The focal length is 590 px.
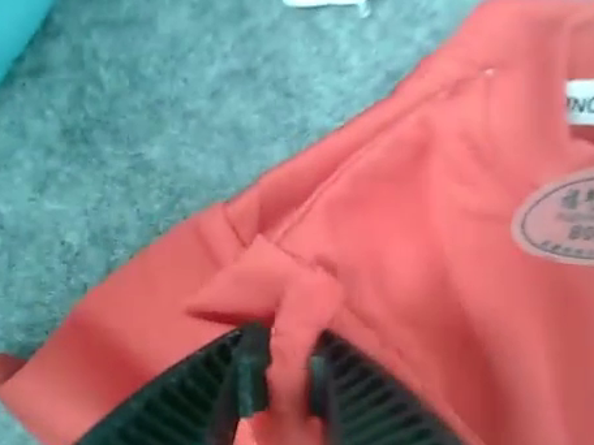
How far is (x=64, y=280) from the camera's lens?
0.15 meters

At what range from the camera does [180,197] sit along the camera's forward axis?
142 millimetres

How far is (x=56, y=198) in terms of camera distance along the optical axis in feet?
0.46

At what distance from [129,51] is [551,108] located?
0.299 feet

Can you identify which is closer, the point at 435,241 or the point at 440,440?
the point at 440,440

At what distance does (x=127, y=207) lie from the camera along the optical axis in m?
0.14

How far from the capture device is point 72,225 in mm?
142

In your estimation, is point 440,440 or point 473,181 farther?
point 473,181

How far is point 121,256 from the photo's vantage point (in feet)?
0.48

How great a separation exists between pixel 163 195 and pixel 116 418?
6.0 cm

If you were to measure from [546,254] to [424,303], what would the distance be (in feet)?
0.10

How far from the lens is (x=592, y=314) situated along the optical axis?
5.24 inches

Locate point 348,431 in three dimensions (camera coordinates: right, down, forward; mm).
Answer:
(8, 34, 95)

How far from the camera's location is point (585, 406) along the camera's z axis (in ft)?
0.45

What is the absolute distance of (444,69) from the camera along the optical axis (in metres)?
0.13

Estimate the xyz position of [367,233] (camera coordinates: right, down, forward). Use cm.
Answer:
(1.6, 0.2, 13.1)

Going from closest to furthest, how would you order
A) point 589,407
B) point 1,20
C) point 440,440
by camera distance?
point 440,440 → point 1,20 → point 589,407

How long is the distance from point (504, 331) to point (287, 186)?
0.06 metres

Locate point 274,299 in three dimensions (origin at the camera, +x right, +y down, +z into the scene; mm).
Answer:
(-5, 17, 131)

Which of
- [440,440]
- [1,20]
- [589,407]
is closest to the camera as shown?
[440,440]

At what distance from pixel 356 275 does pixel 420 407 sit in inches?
1.50

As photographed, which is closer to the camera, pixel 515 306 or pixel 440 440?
pixel 440 440

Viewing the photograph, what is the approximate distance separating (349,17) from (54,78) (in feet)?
0.22
